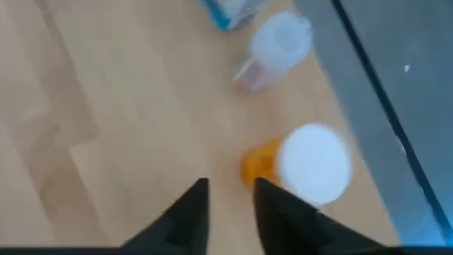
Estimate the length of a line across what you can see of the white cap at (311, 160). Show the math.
True size ~ 4.6 cm
Opposite edges: (282, 142), (348, 183)
Size in the image = sqrt((348 - 282)**2 + (183 - 142)**2) = 78 px
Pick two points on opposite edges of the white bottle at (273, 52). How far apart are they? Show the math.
True size ~ 2.9 cm
Opposite edges: (255, 34), (289, 68)
Size in the image = sqrt((289 - 255)**2 + (68 - 34)**2) = 48 px
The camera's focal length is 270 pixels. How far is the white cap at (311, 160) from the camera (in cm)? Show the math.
Depth = focal length * true size / size in the image = 270 * 4.6 / 78 = 15.9 cm
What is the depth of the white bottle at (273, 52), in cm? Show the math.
Depth = focal length * true size / size in the image = 270 * 2.9 / 48 = 16.3 cm
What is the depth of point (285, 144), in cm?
15.0
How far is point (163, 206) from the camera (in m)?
0.188
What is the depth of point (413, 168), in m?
1.471
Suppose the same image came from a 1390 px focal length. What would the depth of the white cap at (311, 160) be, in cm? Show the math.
Depth = focal length * true size / size in the image = 1390 * 4.6 / 78 = 82.0 cm
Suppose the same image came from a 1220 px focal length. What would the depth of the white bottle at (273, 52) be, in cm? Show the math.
Depth = focal length * true size / size in the image = 1220 * 2.9 / 48 = 73.7 cm
